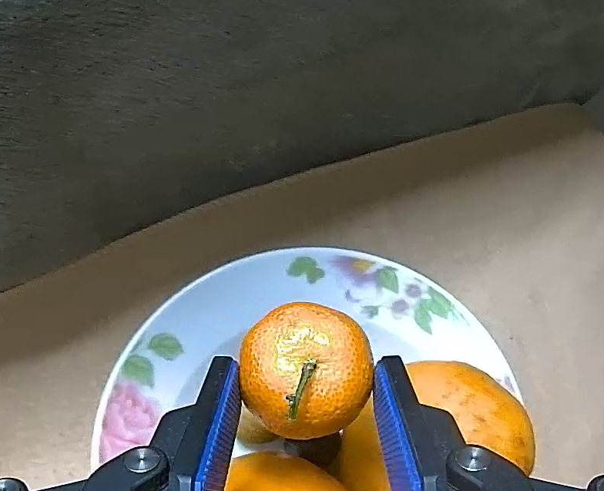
Input: If you measured from the camera, would the spot at pixel (350, 207) or the spot at pixel (290, 92) be closer?
Output: spot at pixel (290, 92)
Input: What's the range from the camera to the spot at pixel (256, 390)? Measure in millimeters. Roughly is fine. Number only.
Output: 111
Input: Compute the depth of the spot at pixel (125, 185) in camera coordinates. Measure in millimeters. Roughly is fine. Number only.
Output: 162
Input: Tell me the distance between the camera and the spot at pixel (25, 138). Measure in millimeters. Roughly is fine. Number only.
Output: 113
Input: Can you tell me which is farther away, the spot at pixel (594, 358) or the spot at pixel (28, 442)?
Output: spot at pixel (594, 358)
